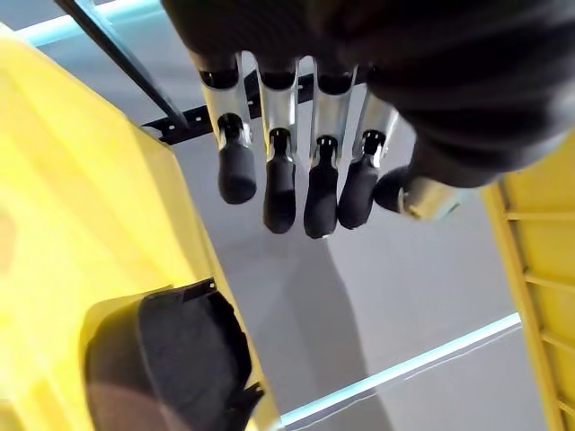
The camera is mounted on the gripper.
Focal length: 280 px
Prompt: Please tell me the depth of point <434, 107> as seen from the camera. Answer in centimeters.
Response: approximately 6.3 centimeters

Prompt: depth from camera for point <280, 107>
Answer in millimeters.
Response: approximately 137 millimeters

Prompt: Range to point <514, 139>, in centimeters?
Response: approximately 6.3 centimeters

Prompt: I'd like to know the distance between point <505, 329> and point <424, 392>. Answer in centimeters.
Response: approximately 35.7 centimeters

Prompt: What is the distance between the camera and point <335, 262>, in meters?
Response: approximately 0.894 meters

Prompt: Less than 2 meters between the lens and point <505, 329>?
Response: yes

